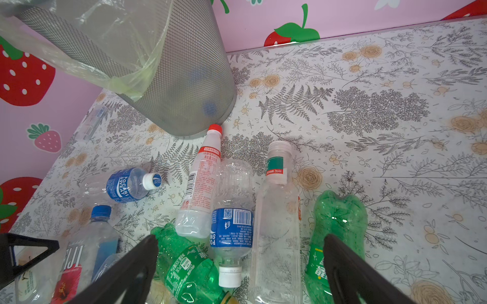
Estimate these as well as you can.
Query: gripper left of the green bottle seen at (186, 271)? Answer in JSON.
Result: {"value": false}
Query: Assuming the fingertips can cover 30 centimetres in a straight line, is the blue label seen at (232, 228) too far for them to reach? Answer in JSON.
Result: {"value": false}
